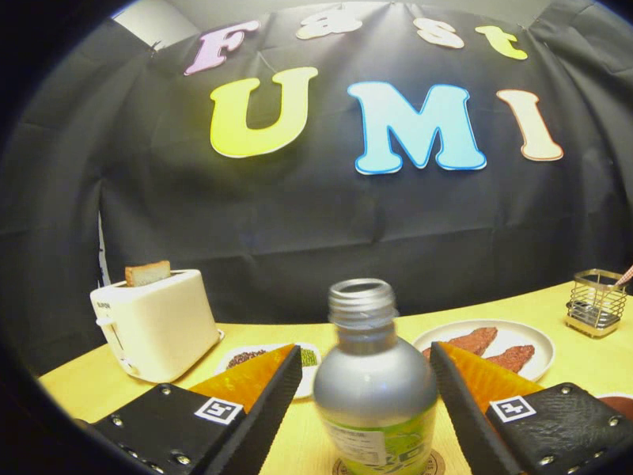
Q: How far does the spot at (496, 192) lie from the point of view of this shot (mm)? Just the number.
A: 497
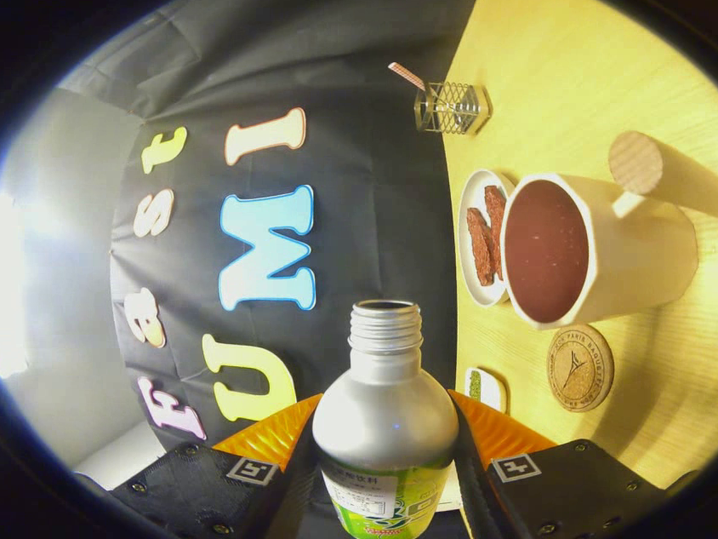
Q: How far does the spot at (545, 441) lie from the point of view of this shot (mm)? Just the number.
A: 67
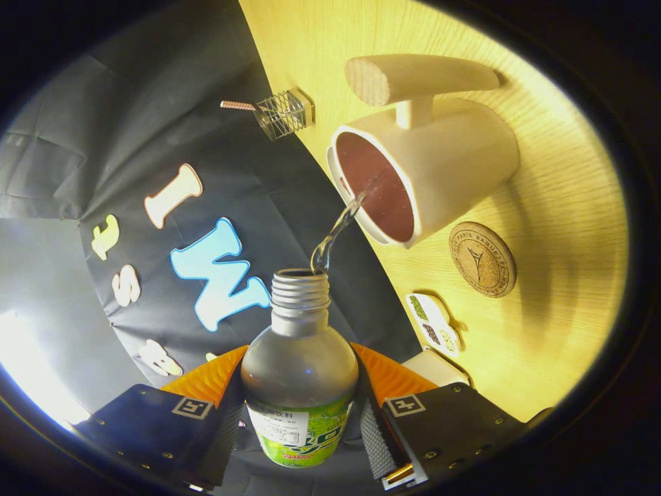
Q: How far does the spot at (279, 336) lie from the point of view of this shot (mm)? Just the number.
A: 97
